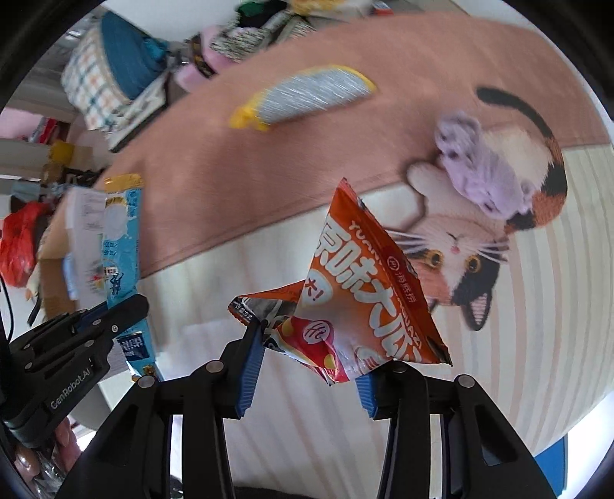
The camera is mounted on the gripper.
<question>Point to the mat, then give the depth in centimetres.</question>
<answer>x=238, y=161, 23.3cm</answer>
